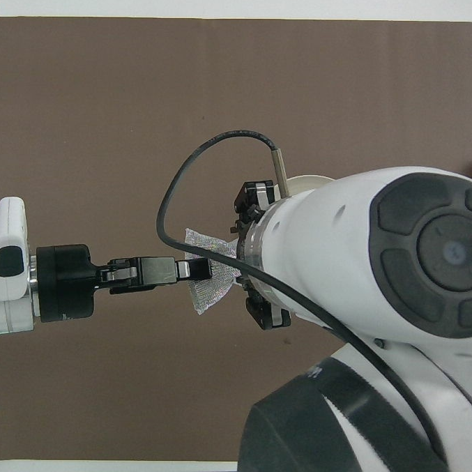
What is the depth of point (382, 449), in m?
0.219
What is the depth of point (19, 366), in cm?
82.9
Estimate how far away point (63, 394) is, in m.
0.820
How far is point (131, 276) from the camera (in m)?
0.441
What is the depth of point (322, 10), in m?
0.907
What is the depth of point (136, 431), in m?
0.816
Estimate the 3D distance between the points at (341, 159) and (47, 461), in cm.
74.0
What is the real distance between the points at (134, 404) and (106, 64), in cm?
61.4
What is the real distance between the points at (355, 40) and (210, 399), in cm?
70.4
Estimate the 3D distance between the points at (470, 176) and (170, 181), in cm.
54.7
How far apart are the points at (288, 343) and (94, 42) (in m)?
0.653
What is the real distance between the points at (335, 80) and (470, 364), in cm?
76.1
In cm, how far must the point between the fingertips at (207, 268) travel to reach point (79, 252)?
14.0
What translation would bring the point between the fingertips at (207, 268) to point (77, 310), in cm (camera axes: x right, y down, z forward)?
-12.6, 3.4, -6.3
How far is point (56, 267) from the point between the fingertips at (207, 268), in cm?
16.1
